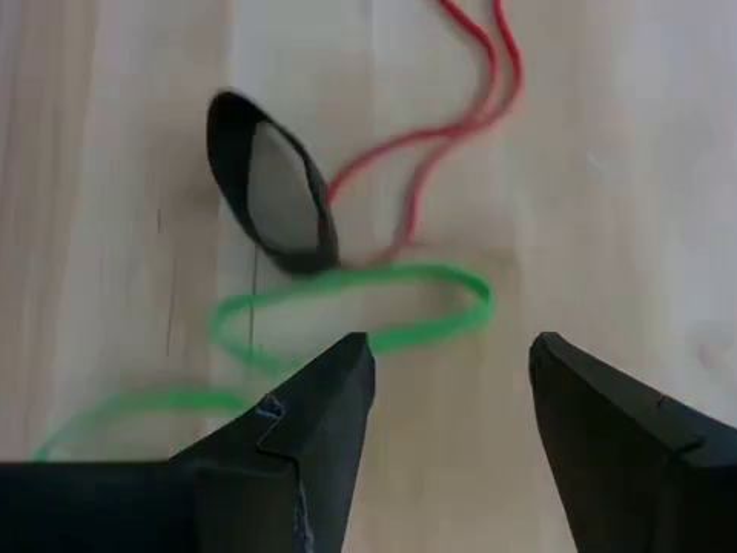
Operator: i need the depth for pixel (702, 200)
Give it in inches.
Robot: 5.8 in.
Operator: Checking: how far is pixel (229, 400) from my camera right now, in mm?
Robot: 142 mm.
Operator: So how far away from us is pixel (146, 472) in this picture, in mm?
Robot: 36 mm.
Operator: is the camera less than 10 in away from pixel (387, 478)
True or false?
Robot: True.
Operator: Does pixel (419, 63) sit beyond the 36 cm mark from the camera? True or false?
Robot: False.
